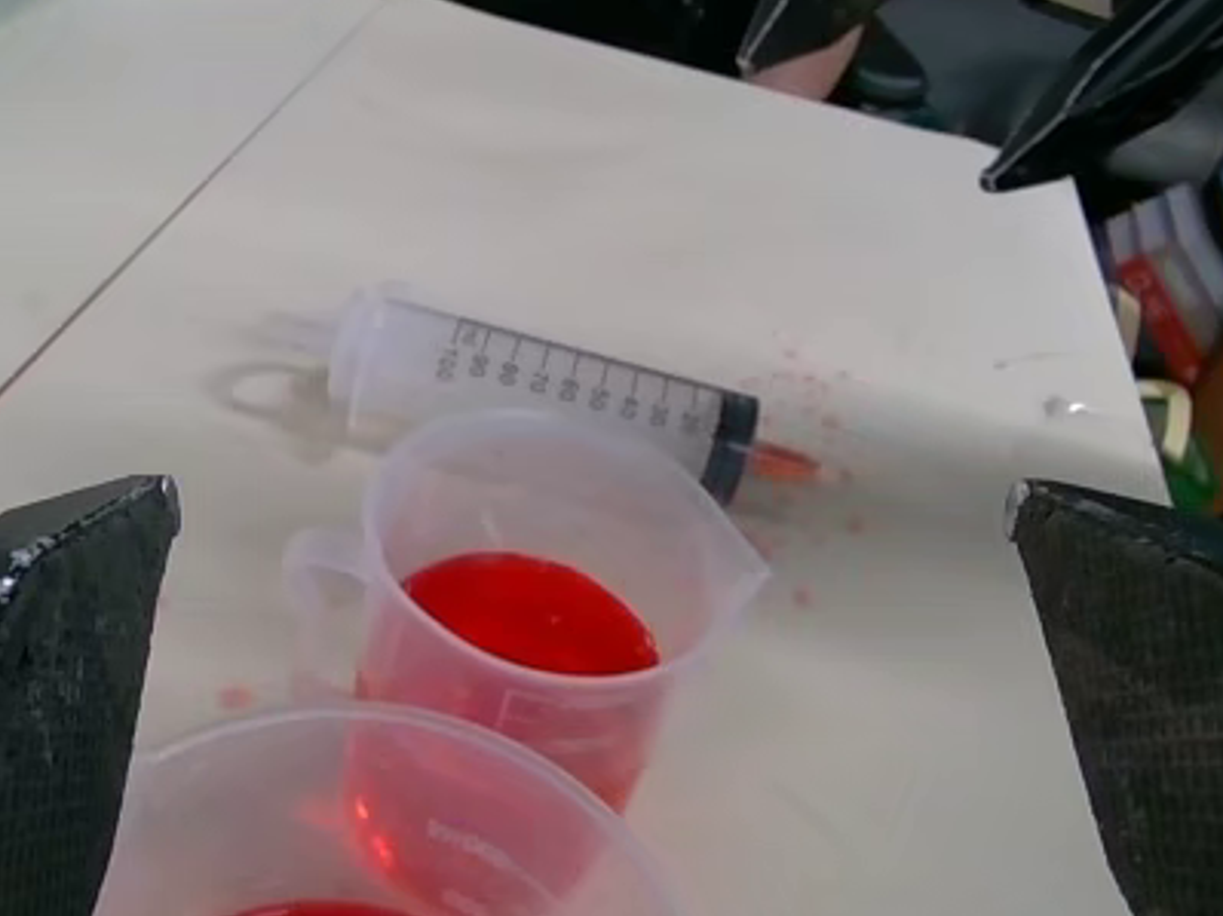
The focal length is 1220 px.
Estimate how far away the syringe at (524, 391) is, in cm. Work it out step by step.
Actual size ≈ 13.4 cm
Opposite edges: (332, 352), (756, 439)
Size in pixels = sqrt((756 - 332)^2 + (439 - 352)^2) = 433 px
Distance from the camera = focal length * actual size / size in pixels = 1220 * 13.4 / 433 = 37.8 cm
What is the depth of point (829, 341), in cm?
48.0
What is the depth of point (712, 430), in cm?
36.8
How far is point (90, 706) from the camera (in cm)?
8.2
